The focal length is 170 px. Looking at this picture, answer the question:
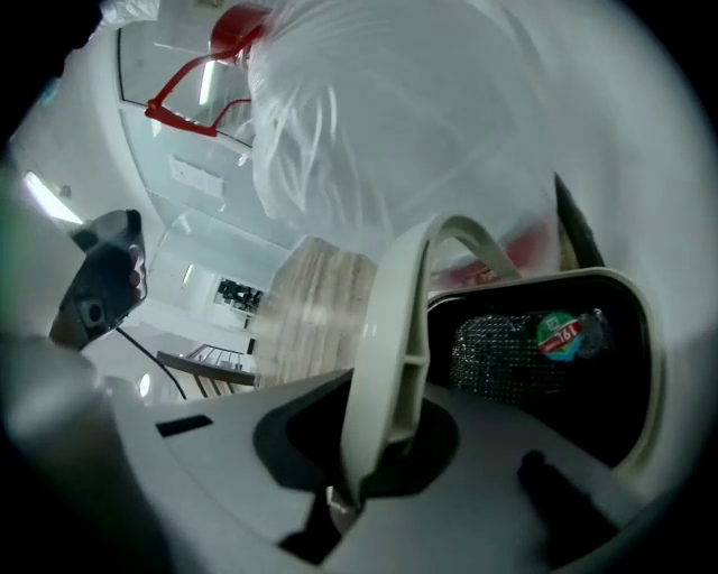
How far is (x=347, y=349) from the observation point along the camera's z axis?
2.011 ft

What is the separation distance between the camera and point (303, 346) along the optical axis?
2.990 ft

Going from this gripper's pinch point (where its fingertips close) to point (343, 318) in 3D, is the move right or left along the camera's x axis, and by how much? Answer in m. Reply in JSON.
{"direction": "left", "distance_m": 0.083}

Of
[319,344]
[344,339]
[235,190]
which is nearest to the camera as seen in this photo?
[344,339]

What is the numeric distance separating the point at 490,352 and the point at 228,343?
158.06 inches

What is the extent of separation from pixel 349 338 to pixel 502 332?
0.53 m

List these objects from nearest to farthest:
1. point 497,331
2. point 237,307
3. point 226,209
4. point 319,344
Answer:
point 497,331, point 319,344, point 226,209, point 237,307

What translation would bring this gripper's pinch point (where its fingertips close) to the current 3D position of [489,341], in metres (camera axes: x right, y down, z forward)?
(0.162, 0.014, 0.072)

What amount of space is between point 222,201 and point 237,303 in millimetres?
2300

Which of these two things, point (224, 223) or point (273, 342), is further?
point (224, 223)

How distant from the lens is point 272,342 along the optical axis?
1.43m

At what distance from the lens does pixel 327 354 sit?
2.300 ft

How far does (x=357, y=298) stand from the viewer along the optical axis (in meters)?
0.68

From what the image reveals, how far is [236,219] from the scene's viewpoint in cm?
165.8

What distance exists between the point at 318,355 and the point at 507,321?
2.507 feet

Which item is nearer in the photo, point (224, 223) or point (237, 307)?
point (224, 223)

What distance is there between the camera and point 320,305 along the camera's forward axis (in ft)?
3.02

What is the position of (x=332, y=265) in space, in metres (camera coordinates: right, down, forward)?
(-0.195, -0.135, 0.993)

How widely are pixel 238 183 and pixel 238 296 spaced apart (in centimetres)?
245.9

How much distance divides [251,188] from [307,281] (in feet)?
3.48

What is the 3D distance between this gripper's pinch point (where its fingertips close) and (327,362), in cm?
65.3

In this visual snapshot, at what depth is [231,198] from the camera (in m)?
1.37

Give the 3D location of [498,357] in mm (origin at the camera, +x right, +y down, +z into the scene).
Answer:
(160, 83, 164)

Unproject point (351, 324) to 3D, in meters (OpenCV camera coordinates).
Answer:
(-0.053, 0.143, 0.646)

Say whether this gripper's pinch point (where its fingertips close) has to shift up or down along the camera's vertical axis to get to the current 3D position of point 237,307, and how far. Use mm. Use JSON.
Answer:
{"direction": "down", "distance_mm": 353}

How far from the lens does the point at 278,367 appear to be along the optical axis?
111.4 centimetres

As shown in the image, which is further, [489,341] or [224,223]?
[224,223]
